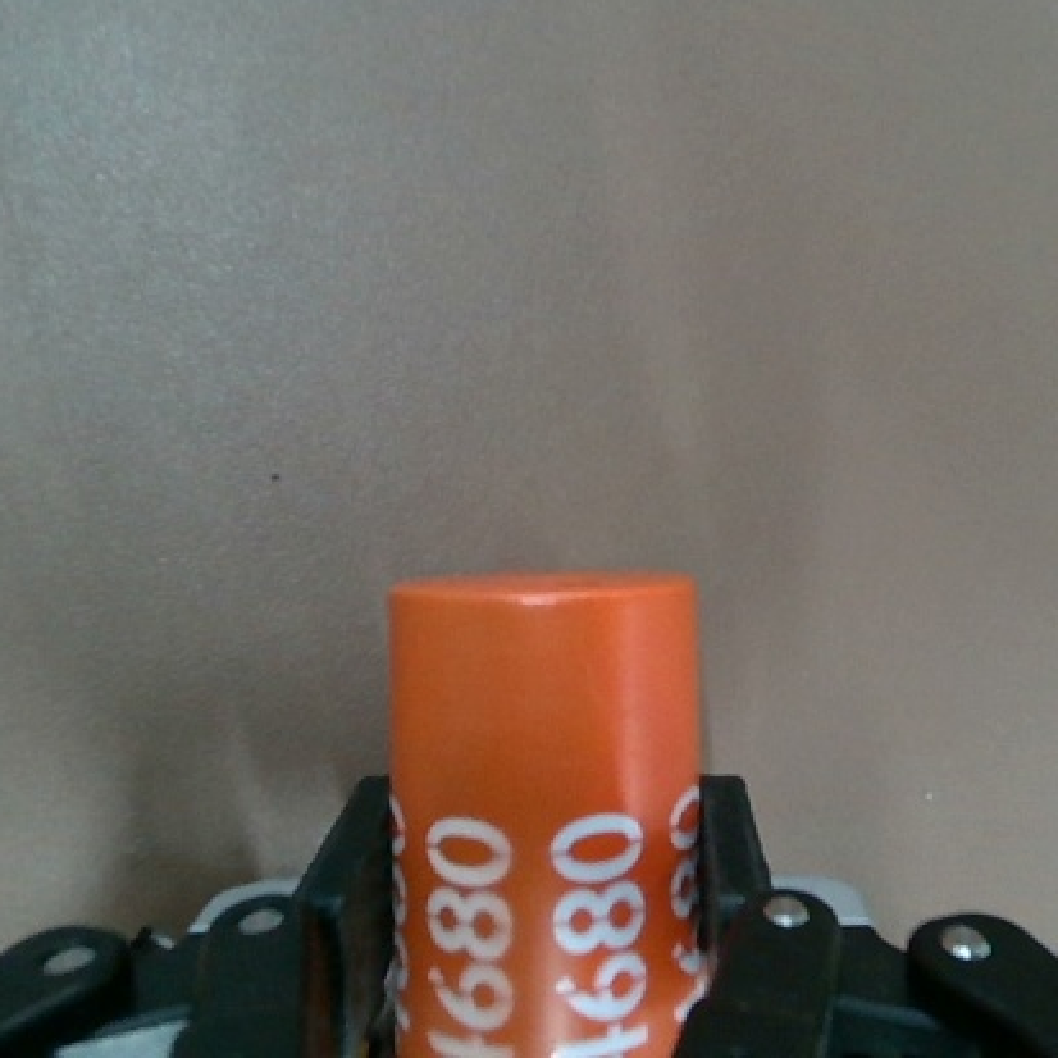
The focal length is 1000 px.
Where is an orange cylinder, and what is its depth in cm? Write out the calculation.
Position in the image: (541, 687)
Endpoints: (392, 817), (697, 814)
Span in the image = sqrt((697 - 392)^2 + (817 - 814)^2) = 305 px
Physical span: about 4.2 cm
Distance from the camera = focal length * physical span / span in the image = 1000 * 4.2 / 305 = 13.8 cm
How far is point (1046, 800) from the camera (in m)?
0.191
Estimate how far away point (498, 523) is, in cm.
16.8
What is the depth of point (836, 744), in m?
0.180
